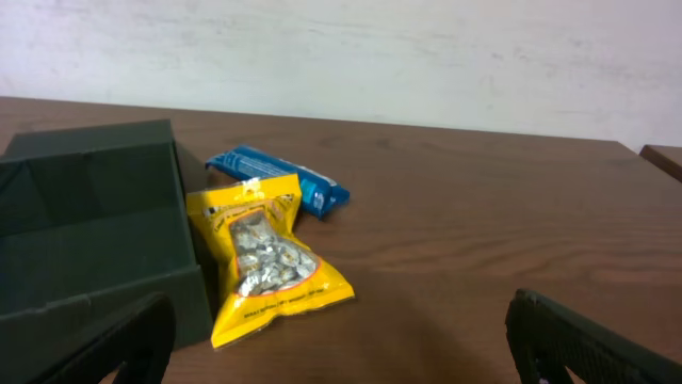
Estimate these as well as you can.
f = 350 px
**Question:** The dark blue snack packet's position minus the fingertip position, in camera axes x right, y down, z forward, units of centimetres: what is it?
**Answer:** [-10.8, -6.6, 31.1]

